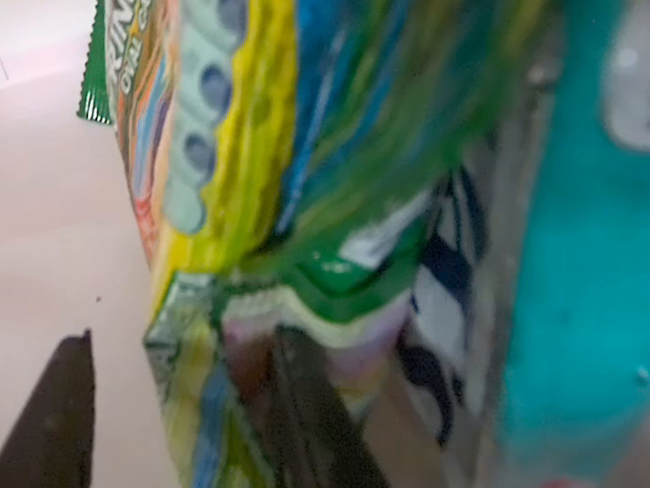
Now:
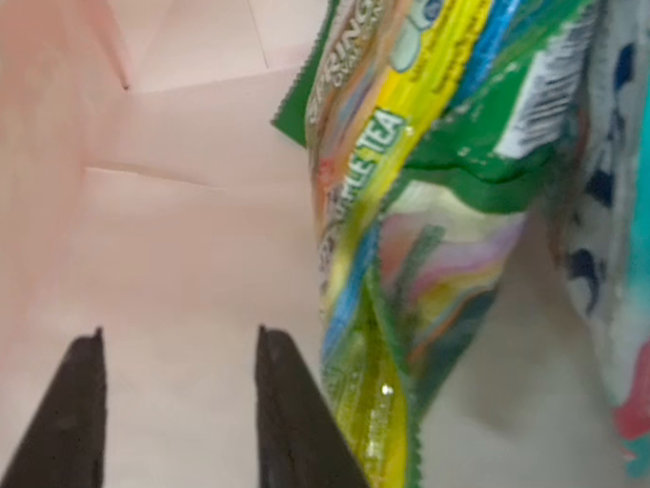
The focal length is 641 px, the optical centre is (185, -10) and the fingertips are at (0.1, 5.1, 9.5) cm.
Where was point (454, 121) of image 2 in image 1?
[277, 253]
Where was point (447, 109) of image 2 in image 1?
[264, 251]
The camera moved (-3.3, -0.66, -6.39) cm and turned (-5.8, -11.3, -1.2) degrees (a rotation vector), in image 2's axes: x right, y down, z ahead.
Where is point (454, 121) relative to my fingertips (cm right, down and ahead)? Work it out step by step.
In image 1: (277, 253)
Lens distortion: small
Without the rotation = (277, 253) rotated by (5.8, 11.3, 1.2) degrees = (401, 193)
Parallax in y = 193 − 121 = 72 px
Pixels from centre = 193 − (-10) = 203 px
Depth = (focal length × move down − pixels from centre × move ahead) ÷ parallax = (641 × (-0.66) − 203 × (-6.39)) ÷ 72 = (-423.06 − (-1297.17)) ÷ 72 = 874.11 ÷ 72 = 12.1 cm
Right of the camera ≈ 5.1 cm
Down from the camera ≈ 2.3 cm
From the fingertips = (right, down, depth) − fingertips = (5.1, 2.3, 12.1) − (0.1, 5.1, 9.5) = (5.0, -2.8, 2.6) cm
Would the fingertips close on that exact spot? no
